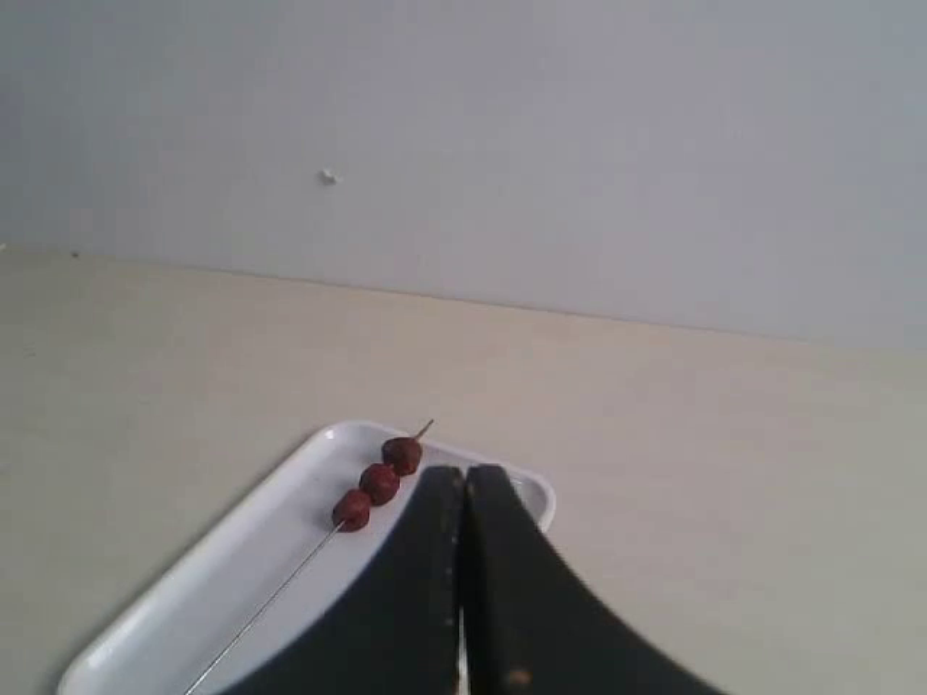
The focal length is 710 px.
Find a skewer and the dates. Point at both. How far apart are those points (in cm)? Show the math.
Skewer: pixel (351, 510), depth ≈ 45.9 cm
Dates: pixel (381, 481), depth ≈ 47.5 cm
Gap in the image plane ≈ 2.3 cm
Depth gap = 47.5 - 45.9 = 1.6 cm
Distance = √(gap in the image plane² + depth gap²) = √(2.3² + 1.6²) = 2.8 cm
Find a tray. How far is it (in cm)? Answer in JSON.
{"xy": [131, 623], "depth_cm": 41.7}
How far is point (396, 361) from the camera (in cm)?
63.6
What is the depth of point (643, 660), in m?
0.066
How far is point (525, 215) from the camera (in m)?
0.634
